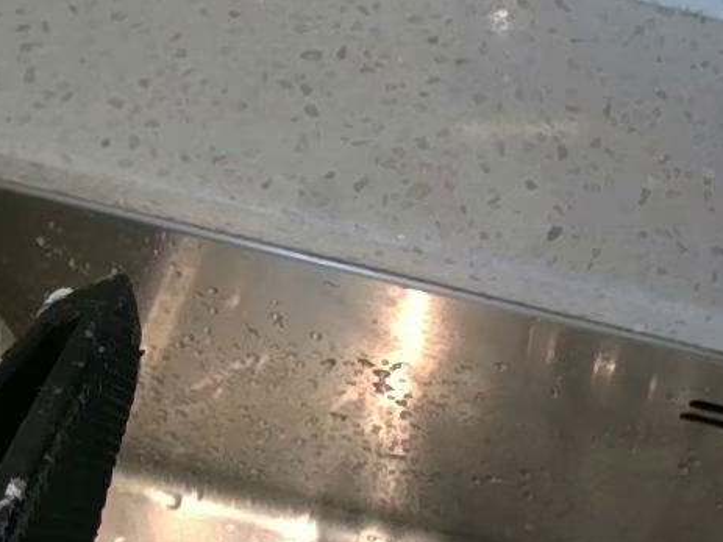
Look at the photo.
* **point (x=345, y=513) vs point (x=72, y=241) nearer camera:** point (x=72, y=241)
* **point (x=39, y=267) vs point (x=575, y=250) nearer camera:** point (x=575, y=250)
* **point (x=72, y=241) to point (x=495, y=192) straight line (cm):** 11.6
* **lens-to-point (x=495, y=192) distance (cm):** 27.0
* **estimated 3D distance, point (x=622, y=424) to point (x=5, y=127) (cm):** 18.9
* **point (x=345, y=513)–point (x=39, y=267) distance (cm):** 16.2
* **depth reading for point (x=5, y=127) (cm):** 28.2
